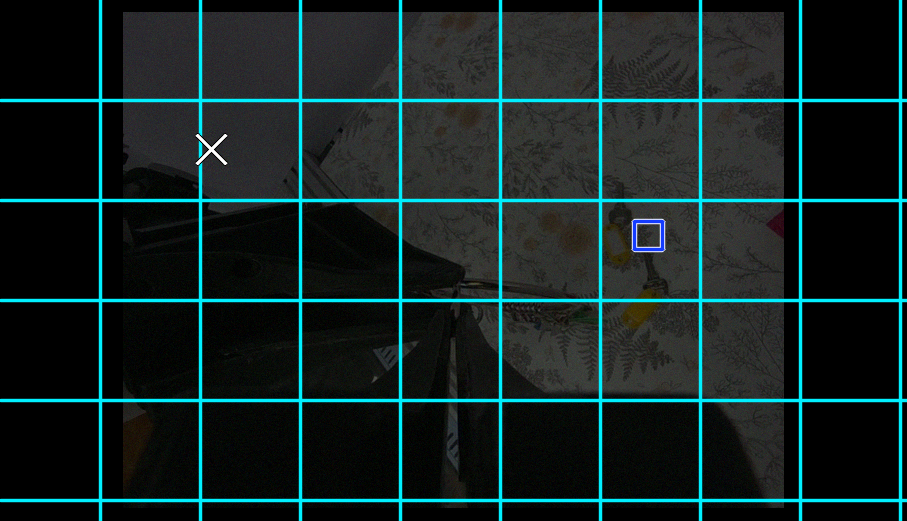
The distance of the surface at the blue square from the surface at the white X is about 73.0 cm.
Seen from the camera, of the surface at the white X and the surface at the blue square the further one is the surface at the white X.
